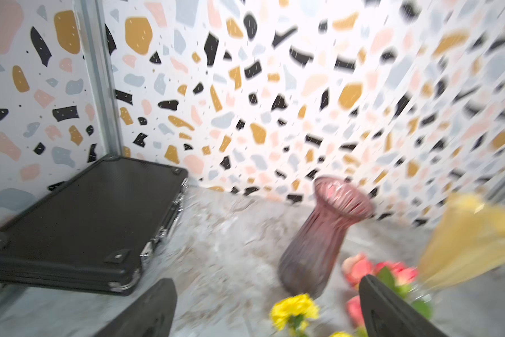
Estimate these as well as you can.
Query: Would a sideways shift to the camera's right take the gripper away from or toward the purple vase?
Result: toward
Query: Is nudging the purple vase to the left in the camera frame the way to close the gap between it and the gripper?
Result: yes
